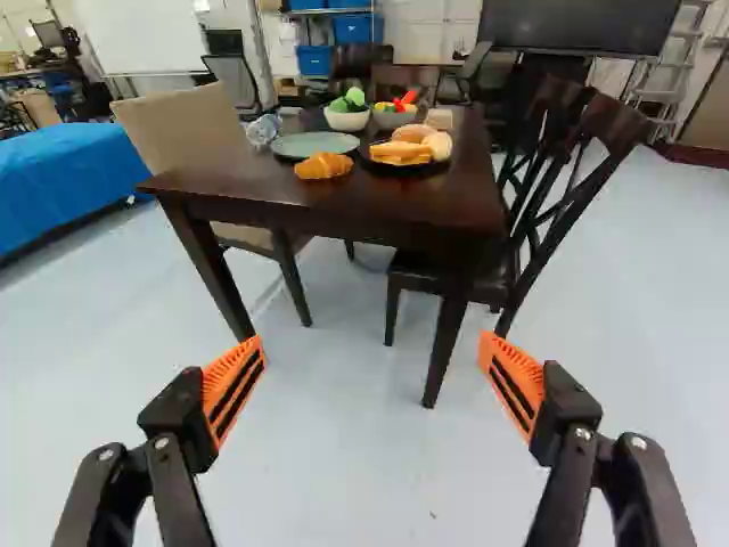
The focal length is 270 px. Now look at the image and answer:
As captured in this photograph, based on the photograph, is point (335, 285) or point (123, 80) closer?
point (335, 285)

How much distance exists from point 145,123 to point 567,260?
1.960 metres

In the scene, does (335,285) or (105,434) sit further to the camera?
(335,285)

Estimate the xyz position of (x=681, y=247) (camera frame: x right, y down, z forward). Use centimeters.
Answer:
(184.7, -21.5, 157.8)

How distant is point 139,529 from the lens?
0.699m

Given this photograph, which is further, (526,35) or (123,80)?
(123,80)

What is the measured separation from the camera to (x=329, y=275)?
1.453 metres

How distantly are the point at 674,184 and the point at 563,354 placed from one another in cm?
266.2

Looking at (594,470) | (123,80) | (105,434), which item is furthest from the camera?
(123,80)

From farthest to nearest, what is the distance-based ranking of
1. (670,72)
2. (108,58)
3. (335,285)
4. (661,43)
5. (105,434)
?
(108,58)
(670,72)
(661,43)
(335,285)
(105,434)

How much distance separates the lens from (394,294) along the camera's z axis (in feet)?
3.053

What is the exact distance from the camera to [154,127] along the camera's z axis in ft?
2.887

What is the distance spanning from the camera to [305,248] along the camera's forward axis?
1.626 m

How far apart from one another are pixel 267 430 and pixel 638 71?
5.054m

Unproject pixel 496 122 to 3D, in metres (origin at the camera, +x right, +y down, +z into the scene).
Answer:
(1.456, -1.922, 3.228)

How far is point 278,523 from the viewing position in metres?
0.716

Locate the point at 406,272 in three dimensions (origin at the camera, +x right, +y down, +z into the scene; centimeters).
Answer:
(10.1, -3.4, 85.9)

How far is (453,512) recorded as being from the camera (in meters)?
0.736

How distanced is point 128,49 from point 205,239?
5449 millimetres

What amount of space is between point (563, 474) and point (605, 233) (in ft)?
7.233

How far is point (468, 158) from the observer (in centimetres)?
73.0

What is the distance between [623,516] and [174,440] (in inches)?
6.52

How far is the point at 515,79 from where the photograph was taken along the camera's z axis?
2940 mm
